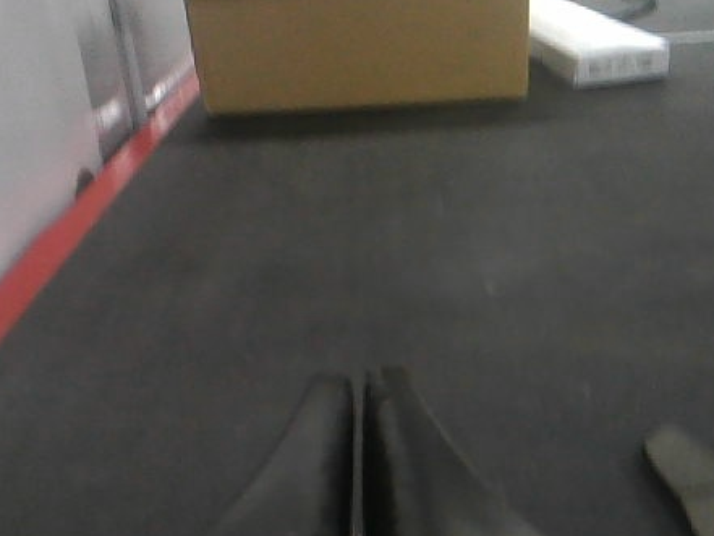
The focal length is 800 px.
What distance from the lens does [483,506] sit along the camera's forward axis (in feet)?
0.284

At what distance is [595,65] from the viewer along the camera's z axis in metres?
1.142

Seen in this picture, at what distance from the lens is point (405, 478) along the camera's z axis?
0.092m

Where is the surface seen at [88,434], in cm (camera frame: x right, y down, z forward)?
(-16.5, 10.2, 49.9)

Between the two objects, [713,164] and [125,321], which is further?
[713,164]

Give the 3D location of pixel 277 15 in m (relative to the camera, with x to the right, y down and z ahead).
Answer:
(-0.108, -0.345, 1.075)

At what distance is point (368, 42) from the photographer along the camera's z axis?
108.5cm

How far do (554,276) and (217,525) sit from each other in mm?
573

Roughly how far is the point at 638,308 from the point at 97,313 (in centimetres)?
41.1

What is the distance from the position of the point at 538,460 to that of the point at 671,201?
39.3cm

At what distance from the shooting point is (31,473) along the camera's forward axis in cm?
47.2

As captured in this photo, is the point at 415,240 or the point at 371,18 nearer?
the point at 415,240

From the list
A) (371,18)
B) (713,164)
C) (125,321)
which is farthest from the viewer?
(371,18)

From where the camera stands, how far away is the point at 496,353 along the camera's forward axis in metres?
0.540

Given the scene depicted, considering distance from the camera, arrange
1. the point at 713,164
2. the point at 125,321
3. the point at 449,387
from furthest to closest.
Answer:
the point at 713,164 > the point at 125,321 > the point at 449,387

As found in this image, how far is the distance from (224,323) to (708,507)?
351 mm

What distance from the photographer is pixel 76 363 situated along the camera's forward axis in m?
0.573

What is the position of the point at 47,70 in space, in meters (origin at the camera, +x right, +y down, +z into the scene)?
(-0.355, -0.227, 0.911)

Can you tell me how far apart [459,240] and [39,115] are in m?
0.490

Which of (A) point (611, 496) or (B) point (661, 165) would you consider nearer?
(A) point (611, 496)

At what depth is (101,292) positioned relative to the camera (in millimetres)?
670

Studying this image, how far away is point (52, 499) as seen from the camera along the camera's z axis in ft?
1.476

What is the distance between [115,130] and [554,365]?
79.6cm
